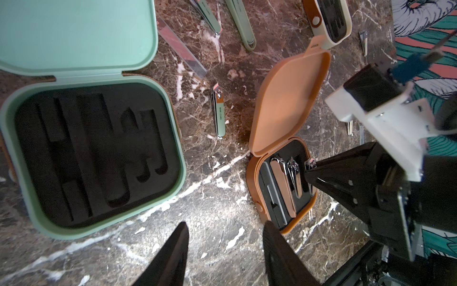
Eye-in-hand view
Q: In this image, how far are the gripper's fingertips from the mint case at column 173, row 124 (inches)? Leave out the unit.
A: 3.8
Q: Robot self-check: advance 13 inches in gripper direction; still short of the nail file at column 181, row 54?
A: no
Q: how much the gripper must go left-right, up-down and front-back for touching the green clipper at column 219, row 114 (inches)? Leave out the unit. Positive means left and down and forward.
A: 0.2, -1.1, 4.6
Q: On which side, left or right, of the fingers is the nail file at column 181, row 54?
A: left
